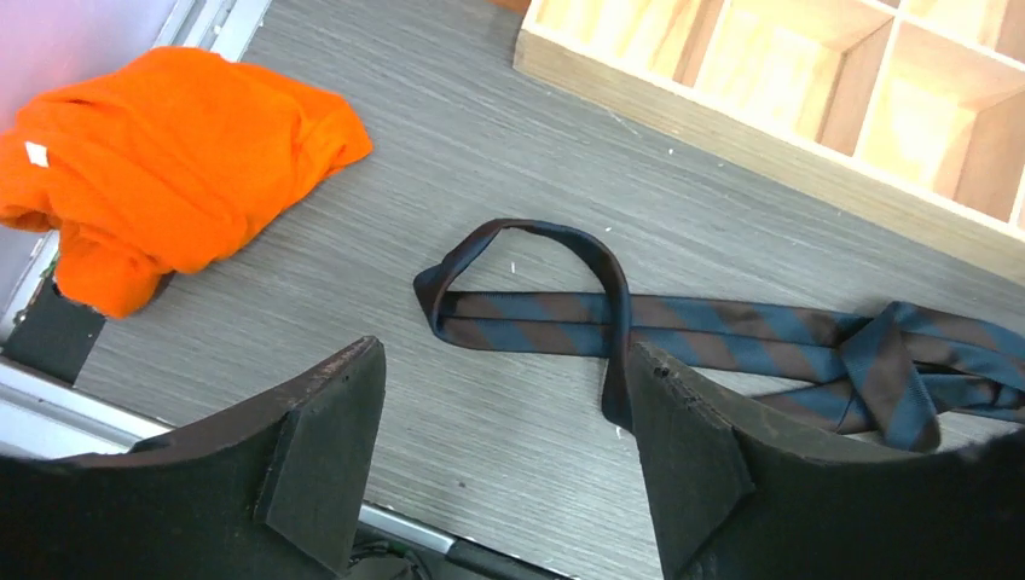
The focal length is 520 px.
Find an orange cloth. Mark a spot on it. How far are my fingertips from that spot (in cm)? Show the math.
Where the fingertips would meet: at (503, 356), depth ≈ 14.9 cm
Orange cloth: at (194, 141), depth ≈ 28.2 cm
Ahead = object depth − fingertip depth = 28.2 − 14.9 = 13.3 cm
Right of the fingertips ≈ -17.1 cm
Down from the fingertips ≈ -10.0 cm
Straight-line distance = √(ahead² + right² + down²) = √(13.3² + (-17.1)² + (-10.0)²) = 23.9 cm
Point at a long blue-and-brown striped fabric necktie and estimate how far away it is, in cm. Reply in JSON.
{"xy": [913, 363], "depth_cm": 34.8}
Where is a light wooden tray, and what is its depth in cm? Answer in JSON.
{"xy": [852, 96], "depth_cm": 34.6}
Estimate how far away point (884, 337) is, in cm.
33.4
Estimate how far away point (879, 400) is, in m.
0.328
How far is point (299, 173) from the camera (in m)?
0.303
